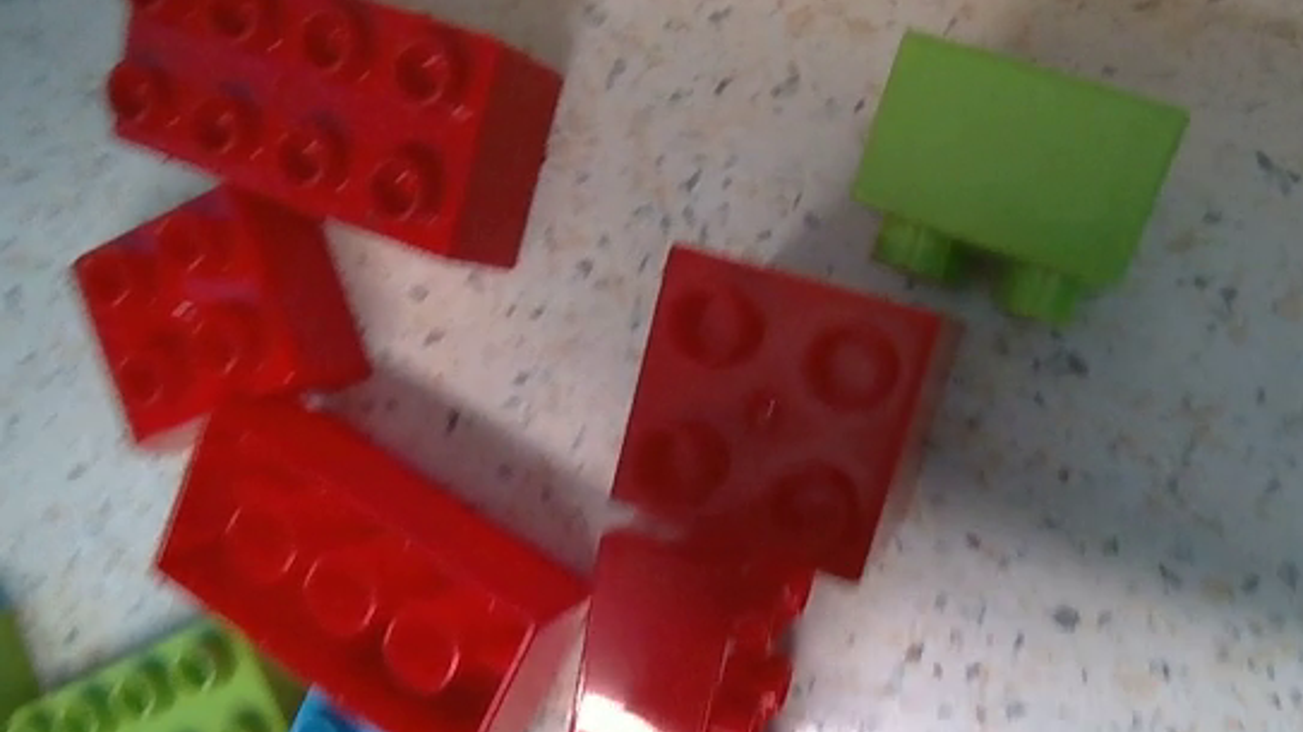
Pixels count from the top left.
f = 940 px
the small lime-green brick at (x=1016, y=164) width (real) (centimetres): 2.0
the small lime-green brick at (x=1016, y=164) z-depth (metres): 0.100
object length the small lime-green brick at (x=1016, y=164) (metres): 0.031
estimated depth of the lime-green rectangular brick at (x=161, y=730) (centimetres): 17.5
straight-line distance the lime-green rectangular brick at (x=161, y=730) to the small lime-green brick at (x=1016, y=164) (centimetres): 17.9
